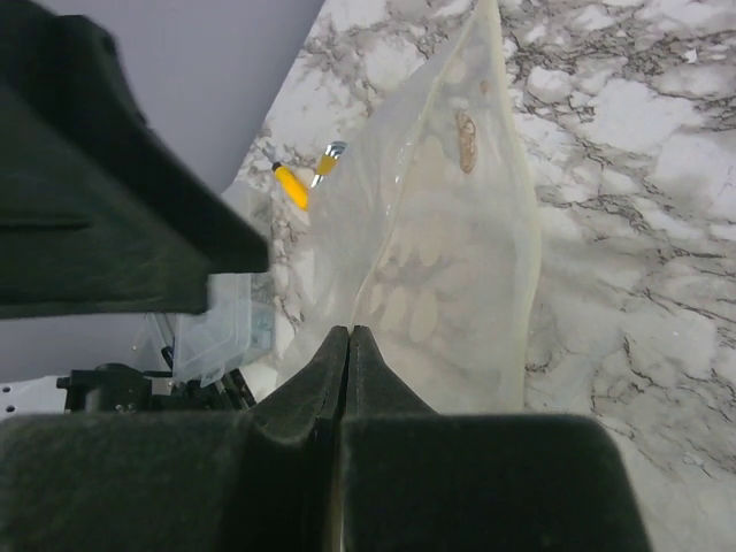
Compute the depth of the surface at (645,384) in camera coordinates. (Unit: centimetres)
22.6
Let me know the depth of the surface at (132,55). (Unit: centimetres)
53.7
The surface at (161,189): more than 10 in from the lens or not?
Nope.
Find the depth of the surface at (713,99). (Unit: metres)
0.237
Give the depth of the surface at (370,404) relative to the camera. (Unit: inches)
3.3
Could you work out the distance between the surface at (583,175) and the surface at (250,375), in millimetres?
363
